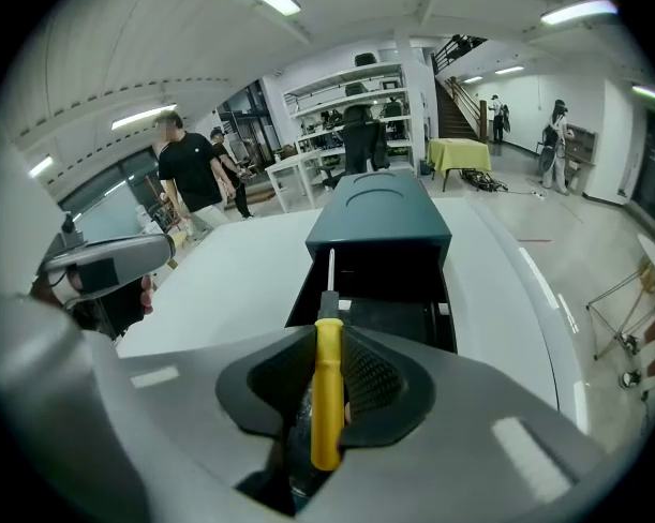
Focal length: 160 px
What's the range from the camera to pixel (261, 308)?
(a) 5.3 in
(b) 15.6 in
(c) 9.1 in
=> c
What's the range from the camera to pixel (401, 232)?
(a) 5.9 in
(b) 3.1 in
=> a
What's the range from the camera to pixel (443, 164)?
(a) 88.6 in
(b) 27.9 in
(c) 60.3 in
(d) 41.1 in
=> c
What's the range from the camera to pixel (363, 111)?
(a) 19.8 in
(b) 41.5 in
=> b
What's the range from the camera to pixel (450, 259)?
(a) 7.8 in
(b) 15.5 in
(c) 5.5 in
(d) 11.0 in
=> a
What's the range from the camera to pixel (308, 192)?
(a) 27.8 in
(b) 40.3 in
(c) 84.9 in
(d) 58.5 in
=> c
